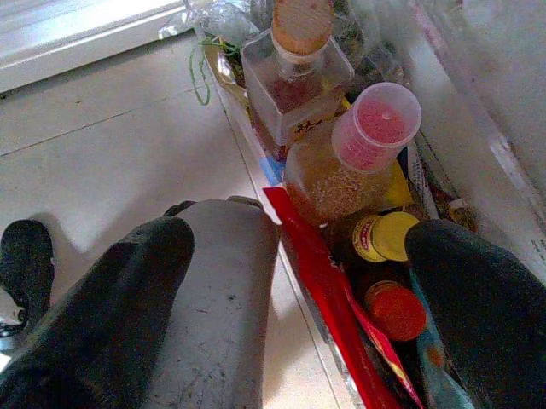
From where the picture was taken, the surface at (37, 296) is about 51.8cm away.
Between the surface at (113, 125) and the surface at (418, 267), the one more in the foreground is the surface at (418, 267).
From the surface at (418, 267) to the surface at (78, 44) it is 60.0cm.
